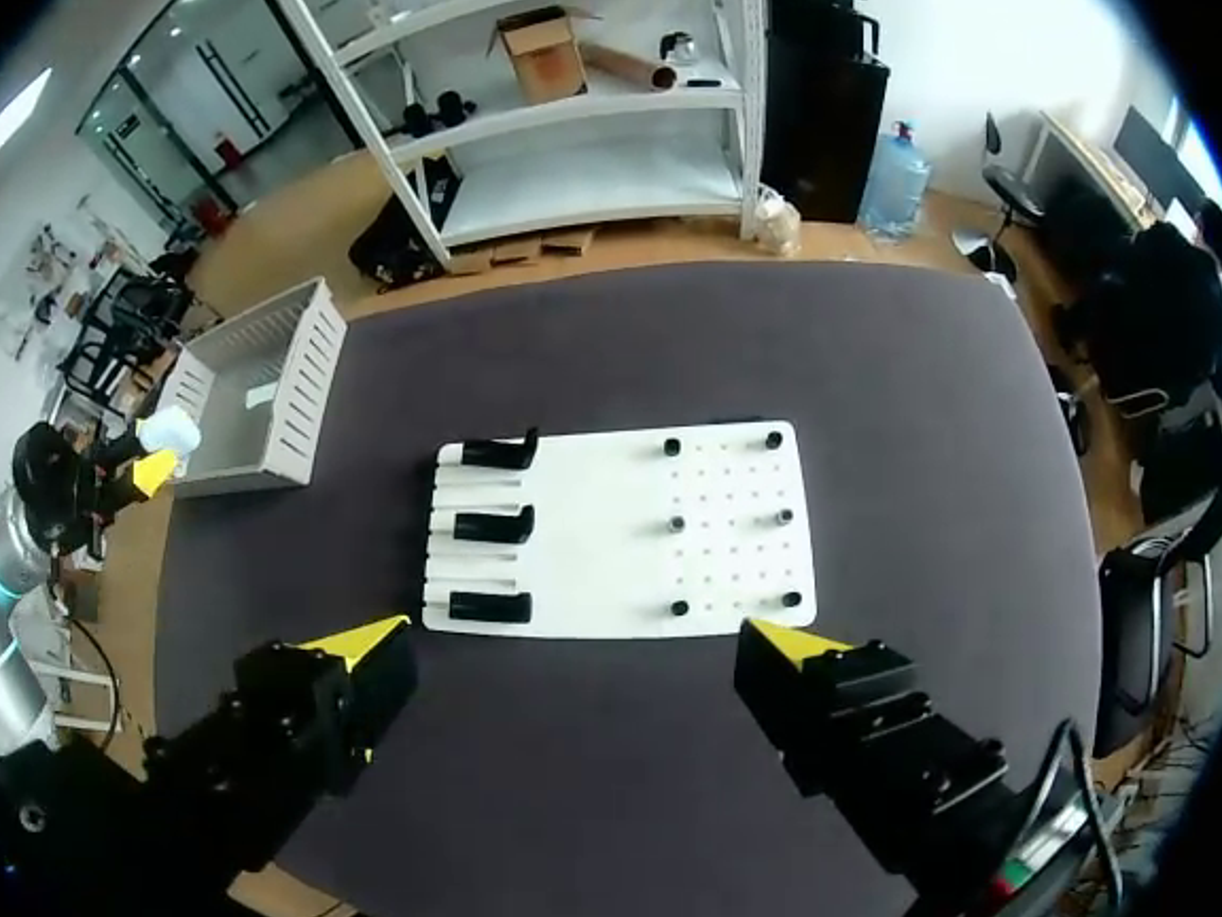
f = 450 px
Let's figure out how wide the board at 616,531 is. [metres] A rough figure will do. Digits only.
0.16
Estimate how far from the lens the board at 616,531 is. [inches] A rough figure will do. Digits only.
13
